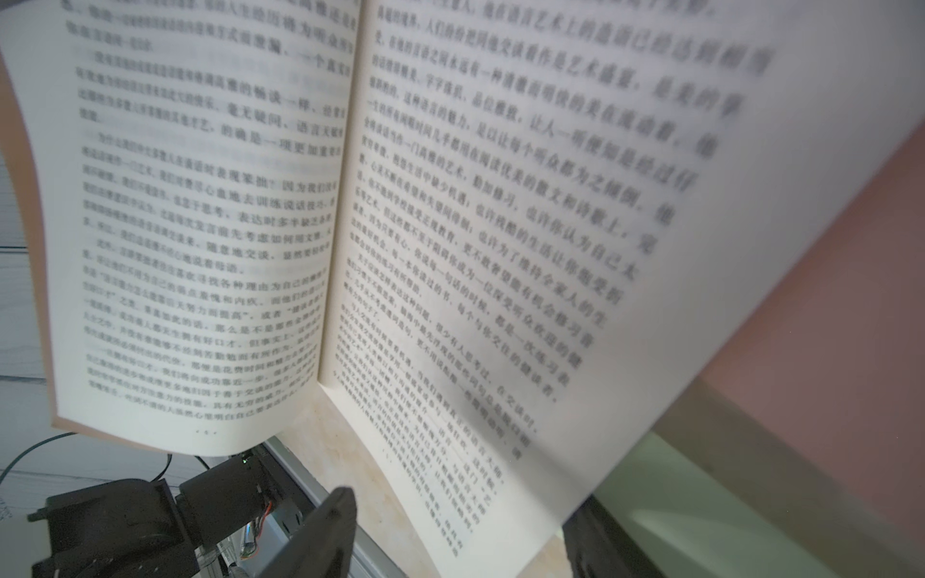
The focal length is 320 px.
Operator: If this picture were rotated 90 degrees clockwise, which of the green sticky note seen at x=700, y=500 or the pink sticky note seen at x=825, y=349 would be further left? Format: JSON
Robot: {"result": "the green sticky note"}
Operator: To find the pink sticky note seen at x=825, y=349 in a copy of this photo rotated 180 degrees, should you look on the right or left? Format: JSON
Robot: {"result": "left"}
Operator: Which half of the photo should I crop off to remove the pink sticky note seen at x=825, y=349, right or left? Format: JSON
Robot: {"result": "right"}
